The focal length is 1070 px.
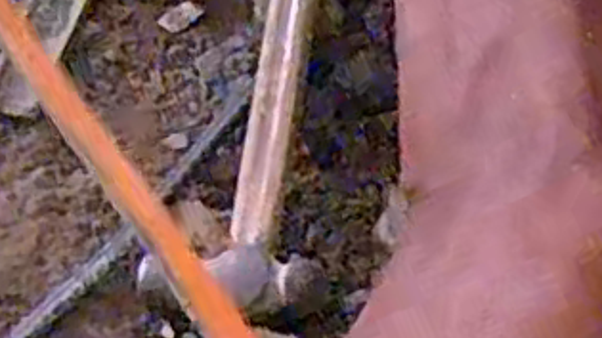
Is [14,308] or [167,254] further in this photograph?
[14,308]

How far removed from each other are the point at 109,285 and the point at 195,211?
54 mm

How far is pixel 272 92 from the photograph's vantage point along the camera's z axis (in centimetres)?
52.8

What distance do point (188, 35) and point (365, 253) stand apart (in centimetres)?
15.3

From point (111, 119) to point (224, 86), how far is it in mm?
62

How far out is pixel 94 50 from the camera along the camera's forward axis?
56.4 centimetres

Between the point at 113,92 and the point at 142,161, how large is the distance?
4.4cm

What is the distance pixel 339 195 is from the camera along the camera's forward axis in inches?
21.48

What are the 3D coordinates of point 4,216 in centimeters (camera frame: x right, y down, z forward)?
(-14.7, 2.4, 52.6)

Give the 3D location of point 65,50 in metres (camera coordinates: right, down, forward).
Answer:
(-0.126, -0.063, 0.565)

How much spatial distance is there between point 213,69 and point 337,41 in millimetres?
68

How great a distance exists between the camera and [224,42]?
1.878 ft

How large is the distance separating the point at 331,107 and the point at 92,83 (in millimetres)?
127

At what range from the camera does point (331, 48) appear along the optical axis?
1.870 feet

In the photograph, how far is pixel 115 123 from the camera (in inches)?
21.71

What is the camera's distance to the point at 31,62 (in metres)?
0.316

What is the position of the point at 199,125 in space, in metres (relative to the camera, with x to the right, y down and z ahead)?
(-0.053, -0.023, 0.554)

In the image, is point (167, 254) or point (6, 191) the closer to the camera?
point (167, 254)

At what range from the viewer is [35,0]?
0.566m

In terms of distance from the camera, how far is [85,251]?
20.36 inches
